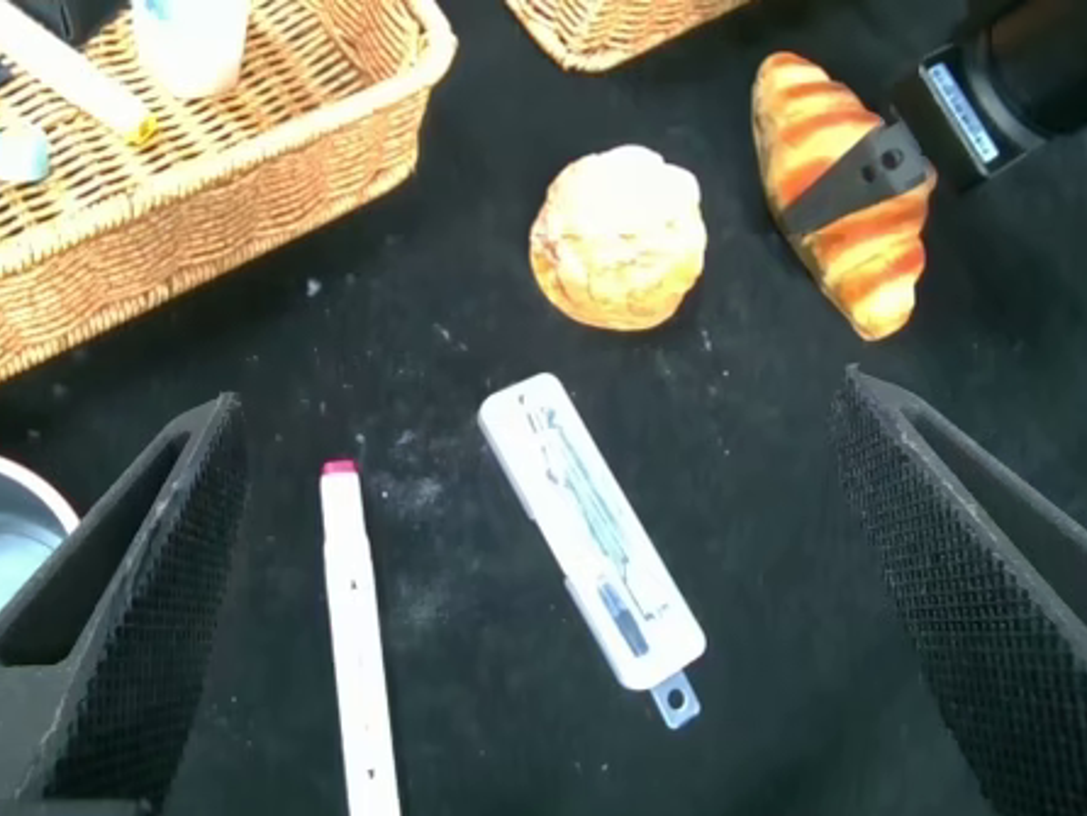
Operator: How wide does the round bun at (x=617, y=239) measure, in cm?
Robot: Something like 7.3 centimetres.
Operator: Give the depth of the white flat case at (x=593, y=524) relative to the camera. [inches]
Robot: 12.0 inches.
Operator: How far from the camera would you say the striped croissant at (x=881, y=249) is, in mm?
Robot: Estimated at 368 millimetres.
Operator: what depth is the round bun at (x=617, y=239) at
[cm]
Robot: 31.3 centimetres, roughly.
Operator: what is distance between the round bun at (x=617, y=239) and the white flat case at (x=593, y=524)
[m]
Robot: About 0.113 metres apart.
